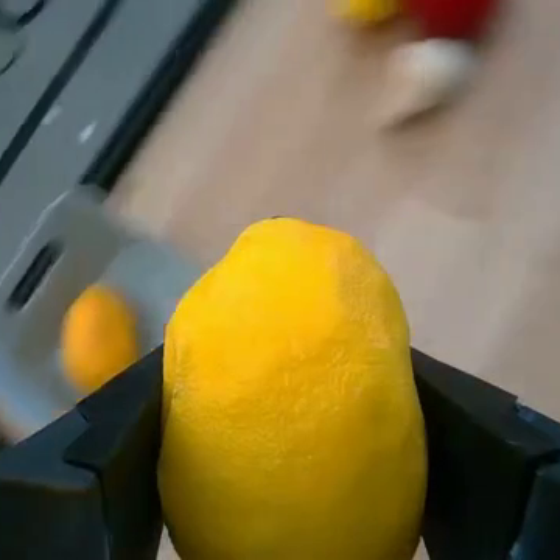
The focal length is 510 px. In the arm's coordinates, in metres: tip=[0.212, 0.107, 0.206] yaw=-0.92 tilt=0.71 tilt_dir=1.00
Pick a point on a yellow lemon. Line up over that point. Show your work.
Yellow lemon: at (288, 391)
Where the gripper would land: (276, 372)
Gap right in the image ≈ 0.009 m
Gap up in the image ≈ -0.008 m
Image right, in the arm's axes = (cos(yaw), sin(yaw)) = (cos(-0.92), sin(-0.92)) = (0.606, -0.796)
Image up, in the arm's axes = (-sin(yaw), cos(yaw)) = (0.796, 0.606)
Move = gap right · image right + gap up · image up = 0.009 · (0.606, -0.796) + (-0.008) · (0.796, 0.606) = (-0.001, -0.012) m
Target = tip + move = (0.212, 0.107) + (-0.001, -0.012) = (0.211, 0.095) m
Distance to move = √((-0.001)² + (-0.012)²) = 0.012 m
Already lined up (within 0.02 m)? 0.012 < 0.02, so yes
